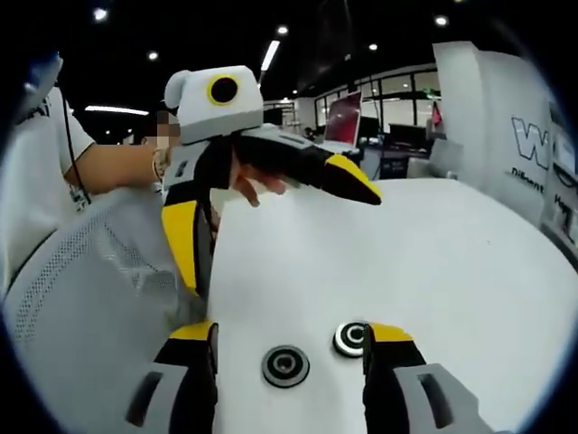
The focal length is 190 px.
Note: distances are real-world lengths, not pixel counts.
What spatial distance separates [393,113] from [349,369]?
144.84 inches

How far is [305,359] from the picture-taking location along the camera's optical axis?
5.50 inches

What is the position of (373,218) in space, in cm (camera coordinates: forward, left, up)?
(38.2, -17.5, 2.3)

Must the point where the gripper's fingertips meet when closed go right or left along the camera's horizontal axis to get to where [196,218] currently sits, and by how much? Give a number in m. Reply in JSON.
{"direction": "left", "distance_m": 0.052}

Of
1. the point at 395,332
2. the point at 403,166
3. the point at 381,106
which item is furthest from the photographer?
the point at 381,106

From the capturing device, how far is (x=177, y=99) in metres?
0.12

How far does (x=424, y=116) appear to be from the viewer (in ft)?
6.69

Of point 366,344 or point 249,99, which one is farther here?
point 249,99

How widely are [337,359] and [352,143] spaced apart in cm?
62.2

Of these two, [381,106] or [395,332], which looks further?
[381,106]

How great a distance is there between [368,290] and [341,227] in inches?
6.39

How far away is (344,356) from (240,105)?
9.50 inches

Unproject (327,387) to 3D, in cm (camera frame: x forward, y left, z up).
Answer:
(12.5, -3.2, -14.1)

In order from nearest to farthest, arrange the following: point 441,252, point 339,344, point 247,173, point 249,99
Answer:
1. point 249,99
2. point 339,344
3. point 247,173
4. point 441,252

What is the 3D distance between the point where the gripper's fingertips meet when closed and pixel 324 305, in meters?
0.10

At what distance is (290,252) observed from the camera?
30.4 centimetres

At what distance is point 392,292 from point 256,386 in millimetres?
191

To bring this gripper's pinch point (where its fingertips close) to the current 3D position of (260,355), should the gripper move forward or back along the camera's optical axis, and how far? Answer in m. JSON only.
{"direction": "forward", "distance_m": 0.034}

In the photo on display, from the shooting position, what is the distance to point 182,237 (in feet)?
0.27

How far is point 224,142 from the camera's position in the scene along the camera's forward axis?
0.14 metres

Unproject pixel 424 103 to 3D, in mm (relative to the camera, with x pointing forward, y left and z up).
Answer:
(1947, -2061, 1953)

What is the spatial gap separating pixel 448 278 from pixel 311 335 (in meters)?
0.22

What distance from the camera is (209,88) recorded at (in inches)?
4.16

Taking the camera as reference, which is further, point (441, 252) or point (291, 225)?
point (291, 225)

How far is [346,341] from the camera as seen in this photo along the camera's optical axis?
0.15 metres

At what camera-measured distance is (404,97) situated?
2222mm

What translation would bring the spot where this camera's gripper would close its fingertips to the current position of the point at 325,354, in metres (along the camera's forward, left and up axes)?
(0.030, -0.029, -0.061)
